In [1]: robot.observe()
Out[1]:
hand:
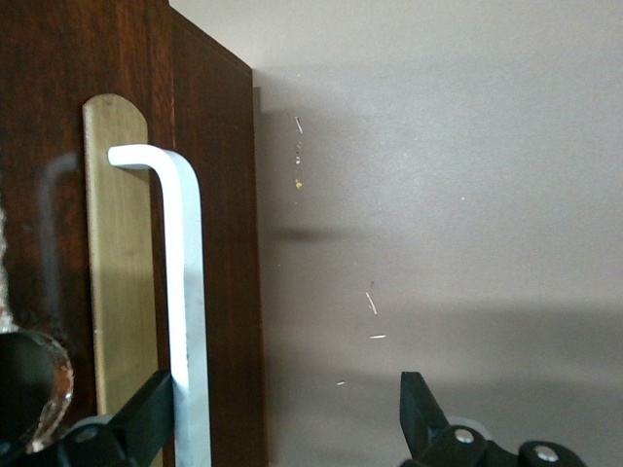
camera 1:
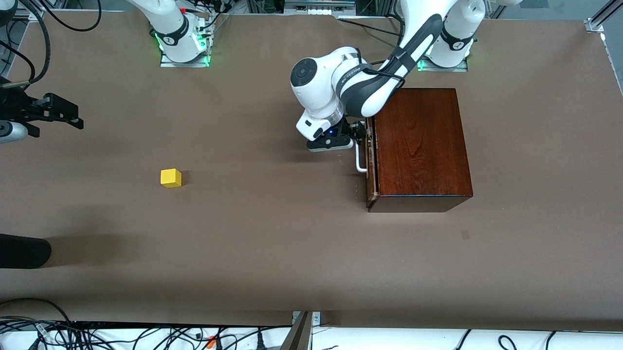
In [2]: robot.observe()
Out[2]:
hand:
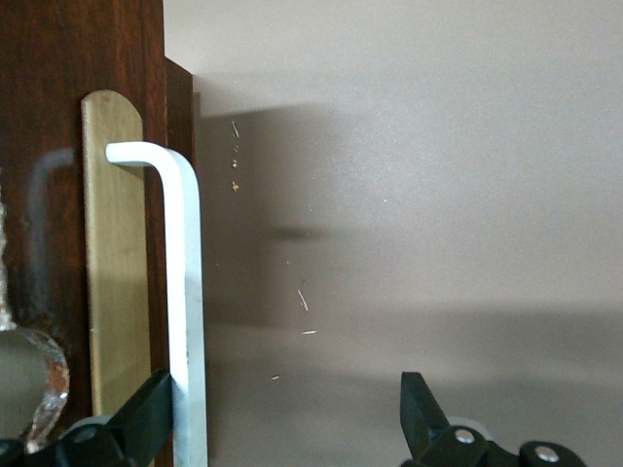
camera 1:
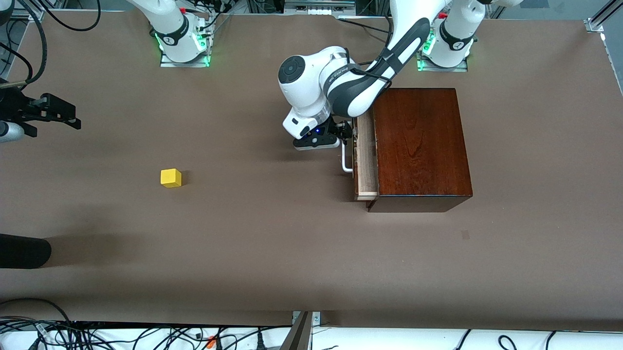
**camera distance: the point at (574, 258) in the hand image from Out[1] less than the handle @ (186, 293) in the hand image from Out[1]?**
No.

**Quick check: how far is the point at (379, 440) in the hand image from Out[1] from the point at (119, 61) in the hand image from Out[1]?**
They're about 28.0 cm apart.

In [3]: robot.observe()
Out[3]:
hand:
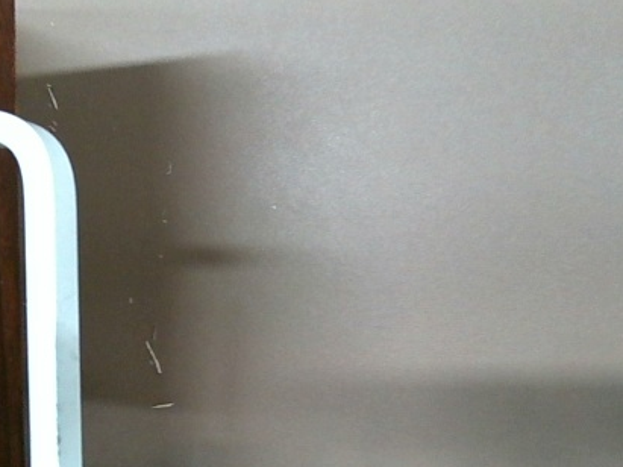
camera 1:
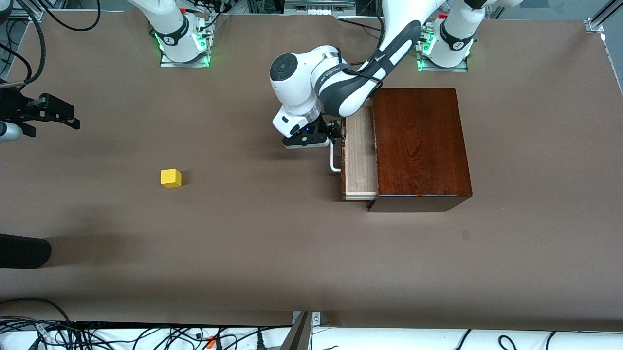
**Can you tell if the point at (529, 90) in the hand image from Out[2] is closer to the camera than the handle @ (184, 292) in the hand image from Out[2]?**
No.

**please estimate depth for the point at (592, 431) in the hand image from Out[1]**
About 22.7 cm from the camera.

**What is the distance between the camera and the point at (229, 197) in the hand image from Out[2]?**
Looks like 29.6 cm.

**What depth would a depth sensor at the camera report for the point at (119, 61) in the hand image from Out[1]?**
It's 15.4 cm away.

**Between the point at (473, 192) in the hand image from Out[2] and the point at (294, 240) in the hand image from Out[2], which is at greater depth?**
The more distant is the point at (294, 240) in the hand image from Out[2].

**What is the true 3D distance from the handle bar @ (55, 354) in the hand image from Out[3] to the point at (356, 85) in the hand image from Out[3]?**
Looks like 18.8 cm.

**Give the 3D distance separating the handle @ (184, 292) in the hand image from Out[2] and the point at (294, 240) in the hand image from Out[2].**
Looks like 15.3 cm.

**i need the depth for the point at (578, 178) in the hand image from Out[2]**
Roughly 22.8 cm.

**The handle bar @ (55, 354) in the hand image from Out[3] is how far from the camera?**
It's roughly 12.5 cm from the lens.

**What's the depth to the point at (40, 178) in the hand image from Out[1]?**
12.4 cm.

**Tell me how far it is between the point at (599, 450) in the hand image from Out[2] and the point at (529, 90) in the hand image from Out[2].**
Roughly 22.7 cm in a straight line.

